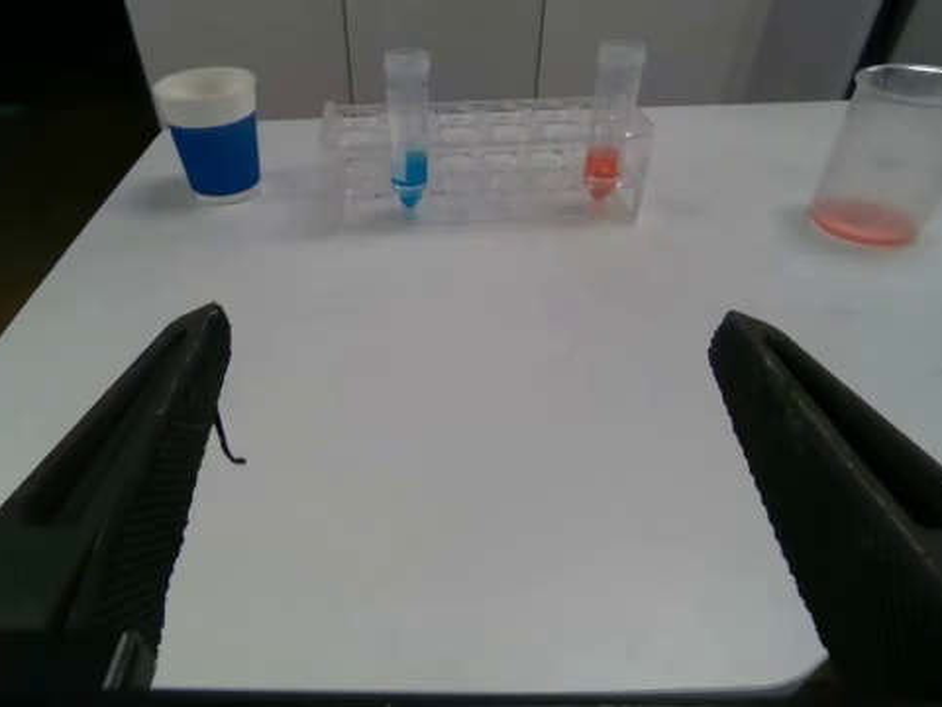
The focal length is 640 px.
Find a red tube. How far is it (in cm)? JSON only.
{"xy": [615, 128], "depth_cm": 46.3}
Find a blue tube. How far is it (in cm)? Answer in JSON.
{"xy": [409, 138], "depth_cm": 45.8}
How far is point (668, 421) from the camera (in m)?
0.33
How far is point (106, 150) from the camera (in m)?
2.49
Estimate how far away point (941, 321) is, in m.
0.39
